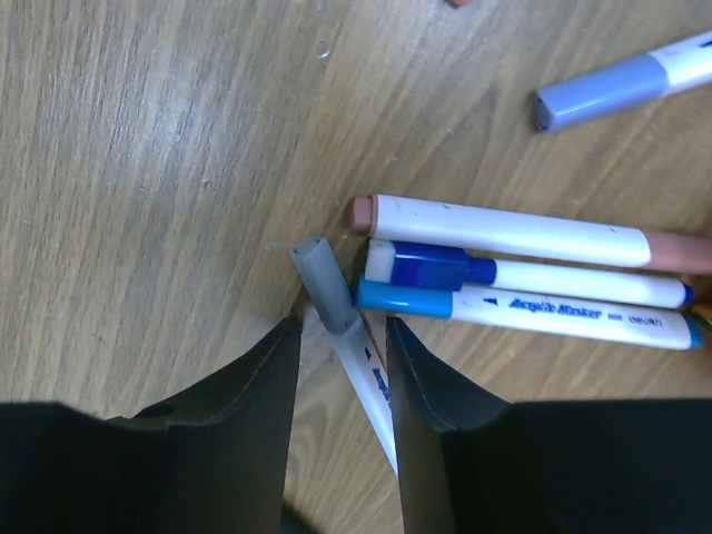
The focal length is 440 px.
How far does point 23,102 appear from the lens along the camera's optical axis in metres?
0.12

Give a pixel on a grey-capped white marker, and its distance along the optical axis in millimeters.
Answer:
(323, 283), 134 millimeters

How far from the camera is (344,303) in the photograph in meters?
0.14

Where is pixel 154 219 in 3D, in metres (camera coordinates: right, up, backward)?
(-0.063, 0.015, -0.134)

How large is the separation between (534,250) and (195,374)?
126 mm

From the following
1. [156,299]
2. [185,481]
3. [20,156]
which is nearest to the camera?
[185,481]

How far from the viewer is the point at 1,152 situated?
12.3 cm

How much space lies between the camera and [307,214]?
0.14 m

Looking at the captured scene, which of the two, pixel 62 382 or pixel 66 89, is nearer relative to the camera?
pixel 66 89

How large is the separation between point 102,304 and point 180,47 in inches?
3.42

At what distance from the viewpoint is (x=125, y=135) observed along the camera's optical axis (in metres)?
0.12

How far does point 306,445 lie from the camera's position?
0.18 m

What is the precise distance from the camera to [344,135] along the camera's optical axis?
12.5 cm

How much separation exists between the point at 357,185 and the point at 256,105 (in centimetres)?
3.6

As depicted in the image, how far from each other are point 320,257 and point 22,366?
11.9 cm

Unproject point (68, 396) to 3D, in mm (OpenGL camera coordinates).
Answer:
(-110, -48, -163)

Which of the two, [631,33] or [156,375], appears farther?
[156,375]

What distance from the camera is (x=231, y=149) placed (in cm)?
12.5
